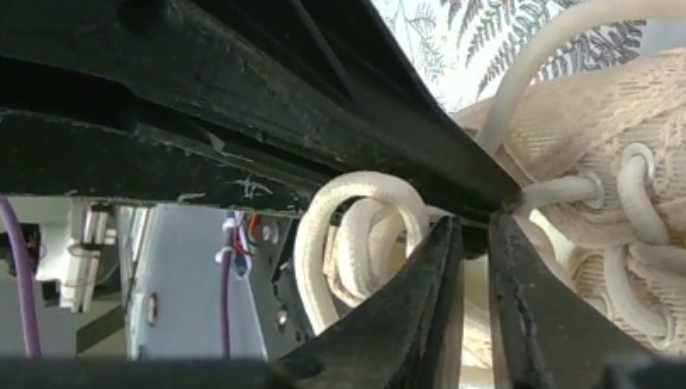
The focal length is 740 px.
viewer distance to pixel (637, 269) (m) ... 0.136
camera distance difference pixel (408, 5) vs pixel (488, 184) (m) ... 0.213
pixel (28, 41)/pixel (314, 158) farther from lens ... pixel (314, 158)
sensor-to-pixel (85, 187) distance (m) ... 0.141
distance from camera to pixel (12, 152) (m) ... 0.132
